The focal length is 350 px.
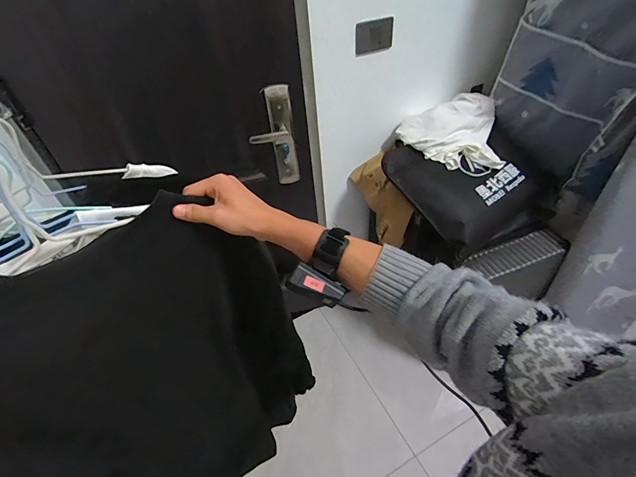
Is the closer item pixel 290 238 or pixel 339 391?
pixel 290 238

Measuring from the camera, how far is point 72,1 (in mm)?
857

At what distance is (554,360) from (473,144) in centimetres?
110.8

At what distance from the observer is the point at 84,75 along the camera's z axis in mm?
955

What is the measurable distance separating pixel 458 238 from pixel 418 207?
0.167m

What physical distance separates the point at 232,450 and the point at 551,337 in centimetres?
68.3

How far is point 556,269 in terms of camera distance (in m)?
1.177

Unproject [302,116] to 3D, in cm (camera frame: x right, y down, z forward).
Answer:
(-5.2, -40.3, 116.5)

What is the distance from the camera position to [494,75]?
136.2 centimetres

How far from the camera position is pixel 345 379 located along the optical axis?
156.6cm

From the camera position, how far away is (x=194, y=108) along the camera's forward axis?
1.088 m

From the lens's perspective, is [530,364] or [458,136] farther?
[458,136]

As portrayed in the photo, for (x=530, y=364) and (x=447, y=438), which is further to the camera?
(x=447, y=438)

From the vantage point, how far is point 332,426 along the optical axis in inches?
57.60

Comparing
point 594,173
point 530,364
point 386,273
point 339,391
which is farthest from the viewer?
point 339,391

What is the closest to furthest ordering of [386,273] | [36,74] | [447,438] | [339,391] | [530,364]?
[530,364]
[386,273]
[36,74]
[447,438]
[339,391]

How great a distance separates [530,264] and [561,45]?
2.380 feet

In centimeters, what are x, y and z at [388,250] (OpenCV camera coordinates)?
(8.6, 1.5, 43.3)

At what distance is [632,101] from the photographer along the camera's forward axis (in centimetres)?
93.6

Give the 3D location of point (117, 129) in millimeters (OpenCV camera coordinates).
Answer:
(-605, -328, 1062)

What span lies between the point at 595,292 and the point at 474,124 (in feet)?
2.408

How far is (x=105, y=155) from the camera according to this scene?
1.077m

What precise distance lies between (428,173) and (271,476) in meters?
1.252
